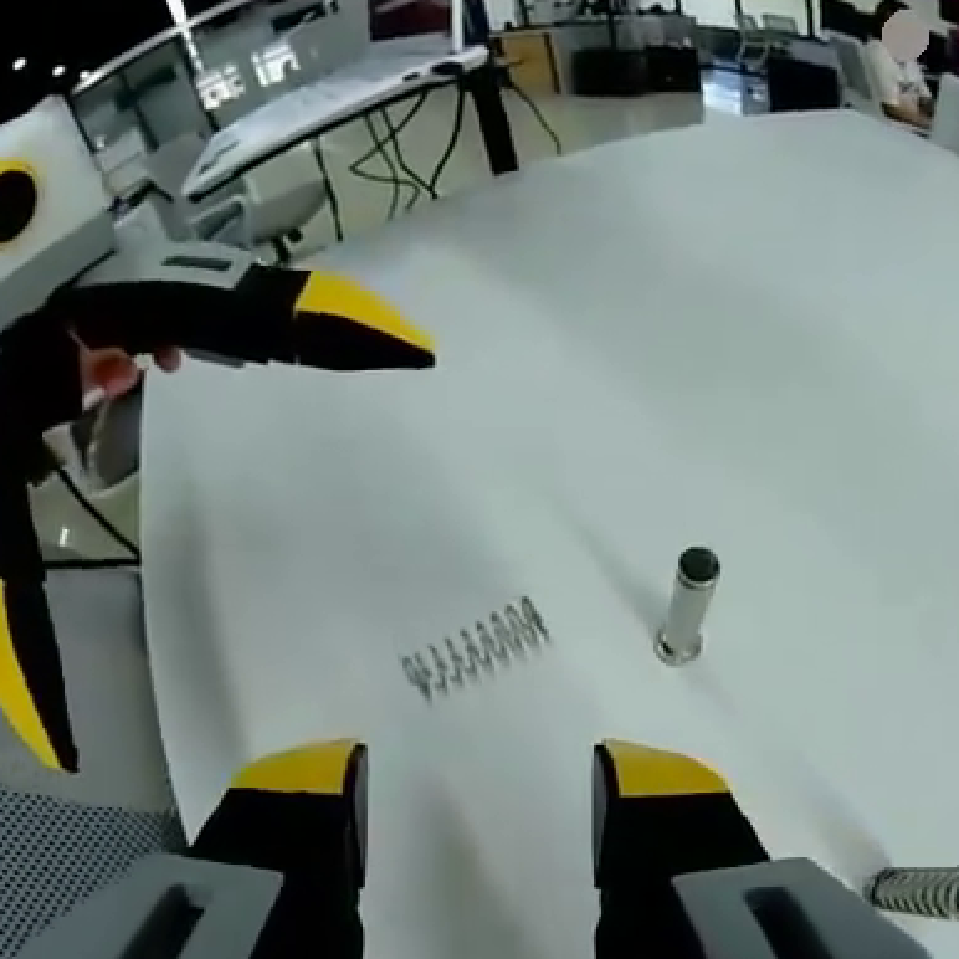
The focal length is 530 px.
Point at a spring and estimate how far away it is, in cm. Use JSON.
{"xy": [470, 654], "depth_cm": 18.7}
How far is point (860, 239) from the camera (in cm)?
28.8
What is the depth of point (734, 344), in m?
0.247
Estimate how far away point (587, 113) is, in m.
3.048
